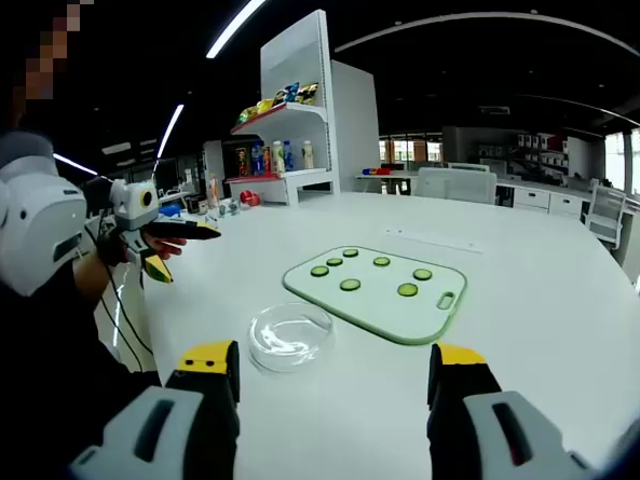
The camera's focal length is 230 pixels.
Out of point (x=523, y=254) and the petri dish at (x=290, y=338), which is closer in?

Should be the petri dish at (x=290, y=338).

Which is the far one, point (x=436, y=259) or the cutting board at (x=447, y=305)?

Point (x=436, y=259) sits farther back.

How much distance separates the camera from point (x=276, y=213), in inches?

Looks like 40 inches.

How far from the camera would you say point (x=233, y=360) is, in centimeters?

Around 9 centimeters.

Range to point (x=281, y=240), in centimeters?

Roughly 63 centimeters from the viewpoint.

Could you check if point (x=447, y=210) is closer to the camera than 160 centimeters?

yes

